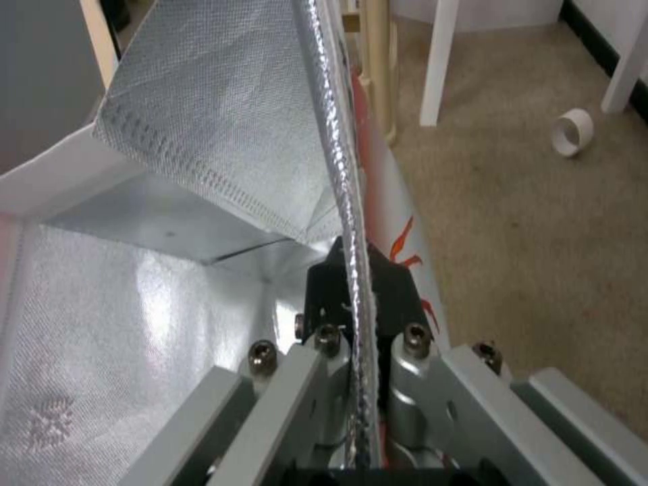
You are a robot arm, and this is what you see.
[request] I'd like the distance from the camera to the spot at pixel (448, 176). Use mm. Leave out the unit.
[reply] 847
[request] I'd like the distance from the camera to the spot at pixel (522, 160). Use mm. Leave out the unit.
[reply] 847
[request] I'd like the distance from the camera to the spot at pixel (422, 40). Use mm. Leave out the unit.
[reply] 1194
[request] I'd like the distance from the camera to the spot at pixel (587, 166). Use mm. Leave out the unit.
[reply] 810
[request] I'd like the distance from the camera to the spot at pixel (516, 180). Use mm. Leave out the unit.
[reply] 814
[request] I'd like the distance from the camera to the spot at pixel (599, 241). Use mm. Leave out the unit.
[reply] 700
